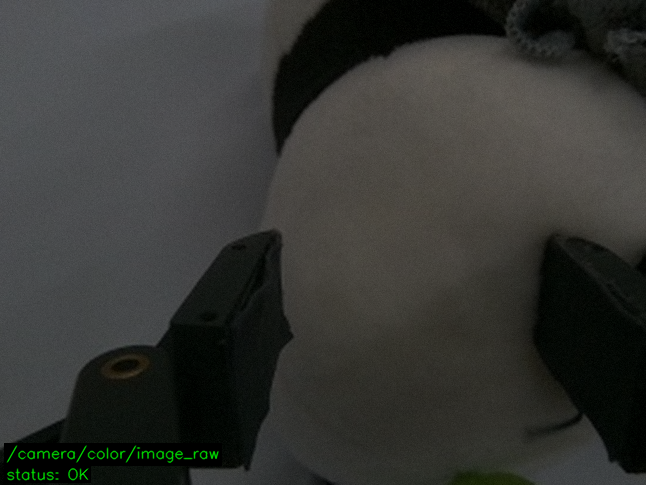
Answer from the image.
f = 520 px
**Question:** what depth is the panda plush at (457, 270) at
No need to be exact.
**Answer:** Approximately 112 mm

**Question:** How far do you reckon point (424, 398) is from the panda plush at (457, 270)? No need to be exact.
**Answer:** Approximately 39 mm

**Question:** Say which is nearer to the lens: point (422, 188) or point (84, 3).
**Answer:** Point (422, 188)

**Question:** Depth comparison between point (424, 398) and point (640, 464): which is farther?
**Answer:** Point (424, 398)

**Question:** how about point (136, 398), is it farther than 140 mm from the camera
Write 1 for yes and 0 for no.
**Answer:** 0

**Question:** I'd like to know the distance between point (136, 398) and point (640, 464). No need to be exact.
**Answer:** Approximately 70 mm

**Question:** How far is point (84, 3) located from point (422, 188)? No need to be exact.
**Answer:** Approximately 248 mm

